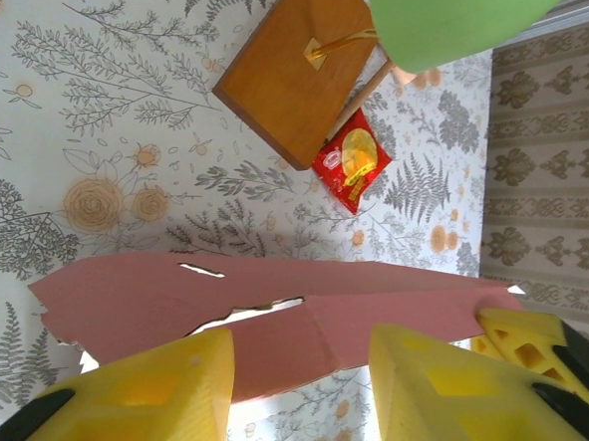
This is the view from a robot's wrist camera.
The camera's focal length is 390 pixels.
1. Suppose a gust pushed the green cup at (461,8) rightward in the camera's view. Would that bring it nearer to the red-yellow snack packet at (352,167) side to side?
no
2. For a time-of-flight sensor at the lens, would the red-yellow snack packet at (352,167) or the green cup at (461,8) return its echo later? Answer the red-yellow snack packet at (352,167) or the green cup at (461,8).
the red-yellow snack packet
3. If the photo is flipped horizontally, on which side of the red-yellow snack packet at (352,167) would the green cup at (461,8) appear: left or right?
left
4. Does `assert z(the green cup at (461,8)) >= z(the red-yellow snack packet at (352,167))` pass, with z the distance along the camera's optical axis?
no
